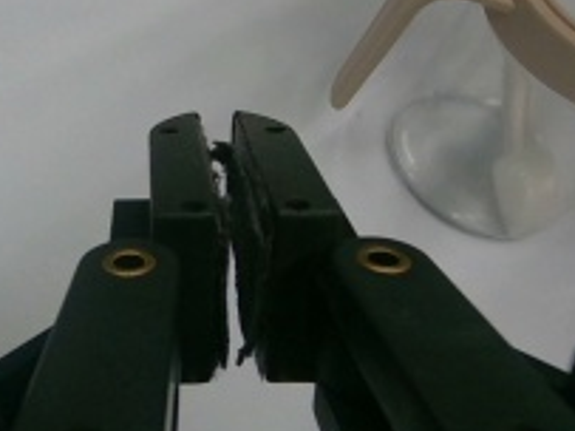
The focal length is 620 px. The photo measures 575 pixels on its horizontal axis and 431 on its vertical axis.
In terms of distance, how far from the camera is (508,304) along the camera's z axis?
0.252 metres

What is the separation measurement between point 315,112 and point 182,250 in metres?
0.197

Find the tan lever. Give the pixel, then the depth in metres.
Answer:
(386,35), 0.214 metres

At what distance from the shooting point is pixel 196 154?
0.318ft

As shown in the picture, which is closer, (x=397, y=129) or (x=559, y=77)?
(x=559, y=77)

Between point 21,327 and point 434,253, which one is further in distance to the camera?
point 434,253

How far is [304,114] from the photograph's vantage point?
0.268 meters

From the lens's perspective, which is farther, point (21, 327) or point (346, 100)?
point (346, 100)

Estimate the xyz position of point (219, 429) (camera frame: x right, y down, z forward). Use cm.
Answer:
(-2.2, 6.6, 19.5)

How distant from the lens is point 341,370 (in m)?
0.074

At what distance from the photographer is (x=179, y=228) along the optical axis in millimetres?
81

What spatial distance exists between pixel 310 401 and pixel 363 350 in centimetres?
15.1

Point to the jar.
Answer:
[550, 103]

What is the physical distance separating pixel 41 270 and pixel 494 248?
17.6 cm

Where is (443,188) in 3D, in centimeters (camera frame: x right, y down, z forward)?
(6.2, -1.1, 26.7)

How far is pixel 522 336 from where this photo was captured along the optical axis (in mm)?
247

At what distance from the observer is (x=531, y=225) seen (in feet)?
0.887

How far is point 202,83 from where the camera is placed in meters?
0.259

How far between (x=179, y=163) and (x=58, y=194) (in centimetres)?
13.5
